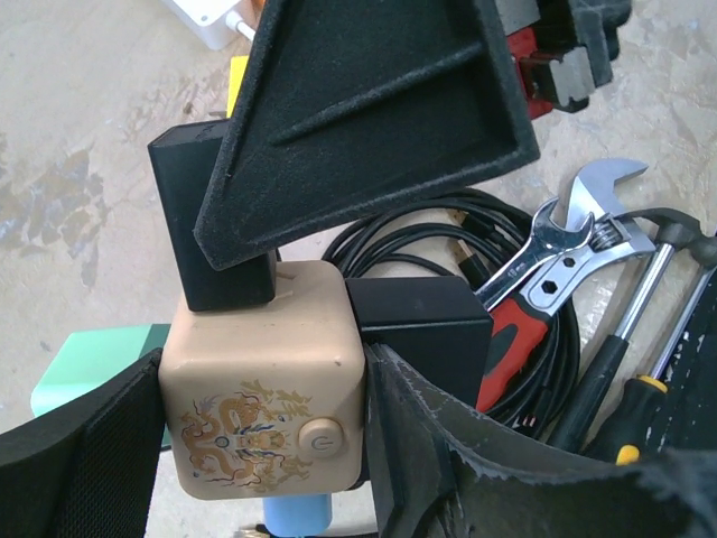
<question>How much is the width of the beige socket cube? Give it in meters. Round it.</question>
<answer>I'd put it at 0.05 metres.</answer>
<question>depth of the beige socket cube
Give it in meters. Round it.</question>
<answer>Somewhere near 0.13 metres.</answer>
